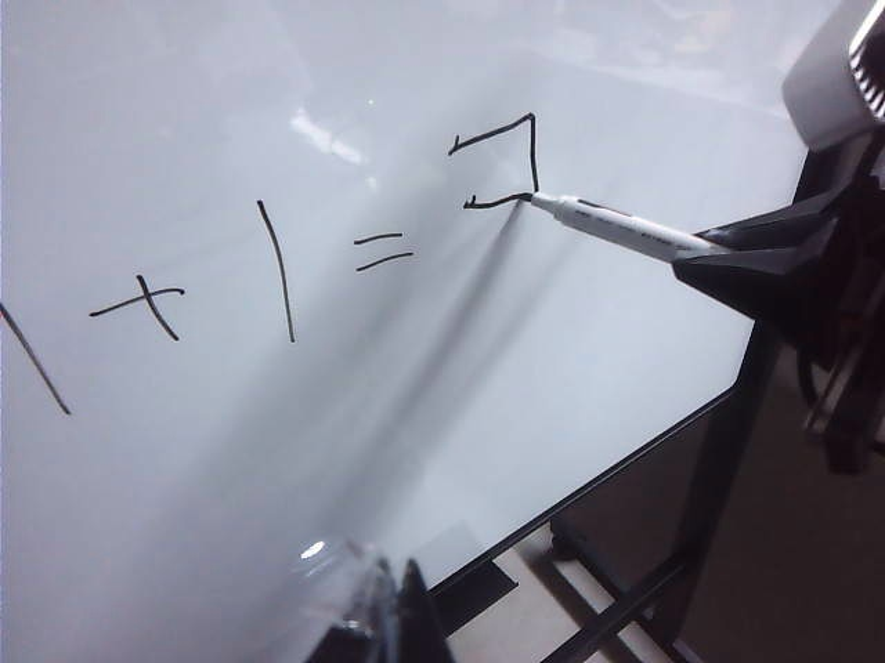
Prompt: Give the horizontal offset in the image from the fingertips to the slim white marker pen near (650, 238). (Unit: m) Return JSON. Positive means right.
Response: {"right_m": 0.10}

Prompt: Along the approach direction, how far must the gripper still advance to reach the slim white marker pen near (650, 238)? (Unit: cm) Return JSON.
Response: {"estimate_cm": 21}

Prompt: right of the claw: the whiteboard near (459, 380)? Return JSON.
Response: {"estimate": true}

